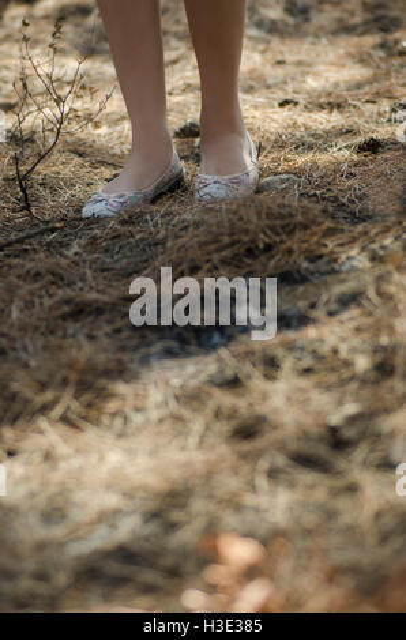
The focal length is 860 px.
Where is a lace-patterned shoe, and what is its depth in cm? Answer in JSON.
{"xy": [135, 196], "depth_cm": 135.6}
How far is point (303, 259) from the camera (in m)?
1.125
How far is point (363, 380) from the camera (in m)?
0.991
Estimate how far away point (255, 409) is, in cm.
97.4
